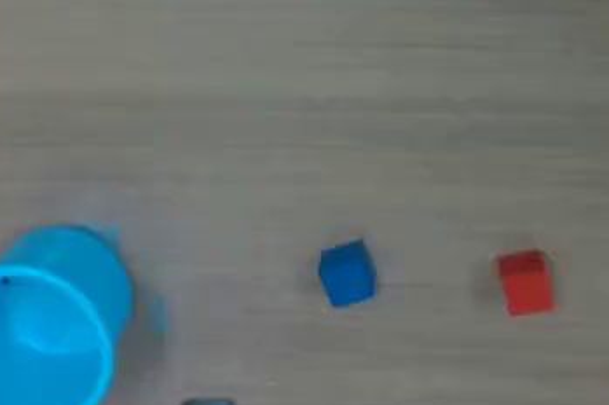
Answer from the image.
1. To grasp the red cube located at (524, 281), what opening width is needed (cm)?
2.6
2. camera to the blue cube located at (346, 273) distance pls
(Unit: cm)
59.6
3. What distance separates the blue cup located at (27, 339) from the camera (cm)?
64.3
